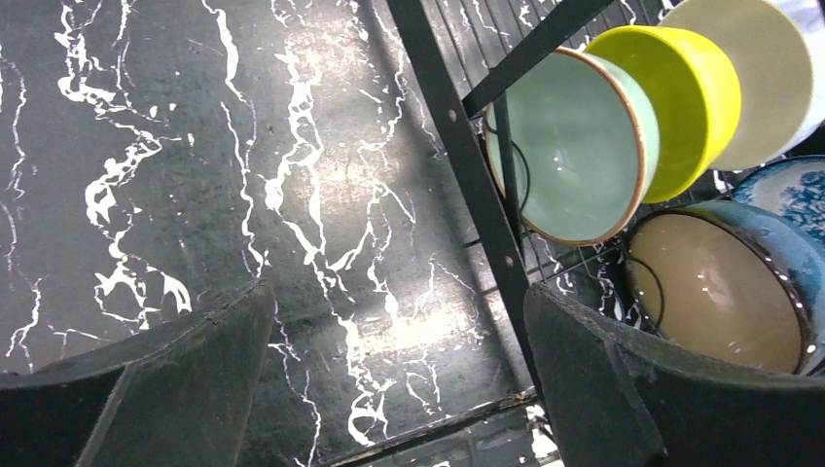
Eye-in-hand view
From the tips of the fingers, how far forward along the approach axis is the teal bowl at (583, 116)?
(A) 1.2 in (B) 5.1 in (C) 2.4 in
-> (B) 5.1 in
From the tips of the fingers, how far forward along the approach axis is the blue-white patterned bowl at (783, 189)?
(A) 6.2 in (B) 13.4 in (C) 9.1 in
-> (A) 6.2 in
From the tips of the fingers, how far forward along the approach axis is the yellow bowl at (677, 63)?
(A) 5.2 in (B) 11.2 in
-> (A) 5.2 in
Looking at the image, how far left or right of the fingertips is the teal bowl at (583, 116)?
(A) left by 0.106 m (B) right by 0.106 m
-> (B) right by 0.106 m
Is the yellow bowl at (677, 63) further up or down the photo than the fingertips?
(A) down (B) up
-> (B) up
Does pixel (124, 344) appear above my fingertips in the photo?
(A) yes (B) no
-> (B) no
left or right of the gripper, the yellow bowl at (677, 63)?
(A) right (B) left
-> (A) right
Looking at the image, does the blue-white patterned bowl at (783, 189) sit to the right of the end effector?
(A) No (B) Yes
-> (B) Yes
